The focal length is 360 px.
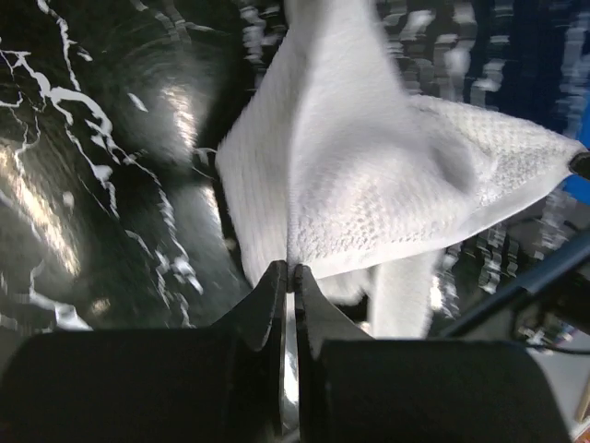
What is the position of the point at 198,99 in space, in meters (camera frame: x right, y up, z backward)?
(-0.052, 0.066, -0.189)

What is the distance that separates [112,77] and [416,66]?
0.191 meters

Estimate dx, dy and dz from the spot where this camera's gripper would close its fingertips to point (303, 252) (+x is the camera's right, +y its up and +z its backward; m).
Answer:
(0.005, 0.007, -0.005)

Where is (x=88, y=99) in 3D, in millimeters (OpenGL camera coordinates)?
(-98, 59, -167)

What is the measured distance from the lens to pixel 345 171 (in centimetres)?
15.0

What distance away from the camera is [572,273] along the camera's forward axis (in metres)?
0.467

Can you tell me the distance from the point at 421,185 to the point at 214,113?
0.116m

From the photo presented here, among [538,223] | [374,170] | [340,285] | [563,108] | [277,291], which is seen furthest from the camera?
[538,223]

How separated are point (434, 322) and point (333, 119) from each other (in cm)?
29.1

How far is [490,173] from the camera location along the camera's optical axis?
20.5 cm

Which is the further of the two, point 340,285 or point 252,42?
point 340,285

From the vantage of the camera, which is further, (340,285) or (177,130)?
(340,285)

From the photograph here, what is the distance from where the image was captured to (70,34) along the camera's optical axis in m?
0.156

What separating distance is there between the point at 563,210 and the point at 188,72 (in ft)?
1.430

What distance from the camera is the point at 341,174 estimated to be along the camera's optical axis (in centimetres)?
15.0

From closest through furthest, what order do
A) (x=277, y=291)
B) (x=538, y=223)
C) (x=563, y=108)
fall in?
(x=277, y=291), (x=563, y=108), (x=538, y=223)

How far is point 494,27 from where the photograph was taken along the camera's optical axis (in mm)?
267

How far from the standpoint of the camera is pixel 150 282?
0.697 ft

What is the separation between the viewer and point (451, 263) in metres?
0.346

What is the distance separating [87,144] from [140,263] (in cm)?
7.0

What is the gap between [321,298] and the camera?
10.1 centimetres

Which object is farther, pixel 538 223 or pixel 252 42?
pixel 538 223

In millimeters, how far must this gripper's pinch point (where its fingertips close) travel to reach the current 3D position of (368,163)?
57

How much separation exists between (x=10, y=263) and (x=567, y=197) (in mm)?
509

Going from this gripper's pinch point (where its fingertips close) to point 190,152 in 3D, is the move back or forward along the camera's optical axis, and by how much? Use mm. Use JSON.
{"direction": "forward", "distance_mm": 48}

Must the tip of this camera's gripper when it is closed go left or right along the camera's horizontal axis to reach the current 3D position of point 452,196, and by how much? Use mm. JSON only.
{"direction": "right", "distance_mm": 83}

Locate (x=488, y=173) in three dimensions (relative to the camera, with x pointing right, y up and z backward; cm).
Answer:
(10.9, 2.9, -20.3)
